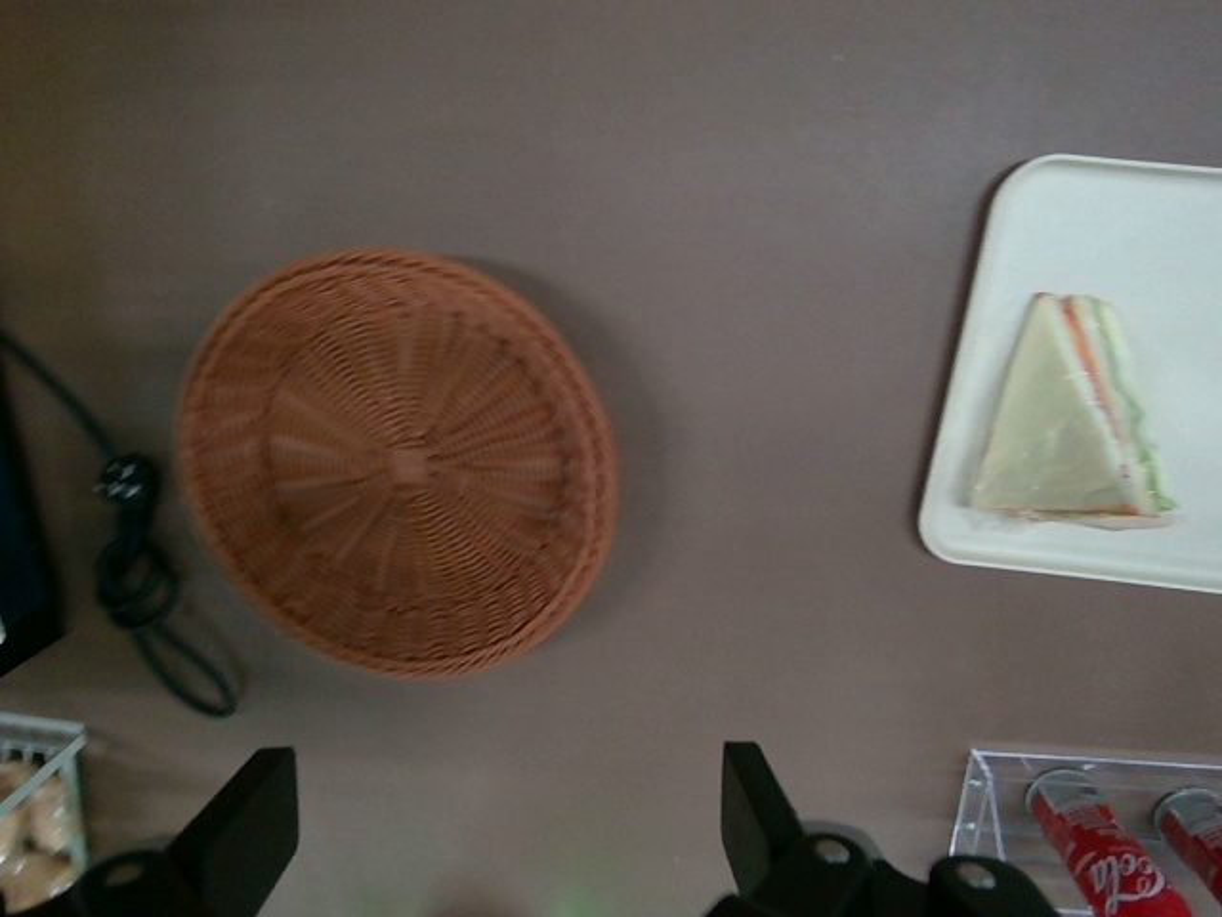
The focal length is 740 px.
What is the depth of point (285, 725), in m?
0.61
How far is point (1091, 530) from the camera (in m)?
0.51
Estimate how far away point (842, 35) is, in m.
0.43
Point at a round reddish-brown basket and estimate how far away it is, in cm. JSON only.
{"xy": [398, 461], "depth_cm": 52.0}
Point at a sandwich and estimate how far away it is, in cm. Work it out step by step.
Location: (1070, 419)
Edge pixels: (1070, 517), (1084, 296)
Size in pixels = √((1084 - 1070)² + (517 - 296)²) = 221 px
Physical size ≈ 14.5 cm
Distance = focal length · physical size / size in pixels = 740 · 14.5 / 221 = 48.6 cm
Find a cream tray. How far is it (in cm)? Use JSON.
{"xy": [1148, 230], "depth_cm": 44.9}
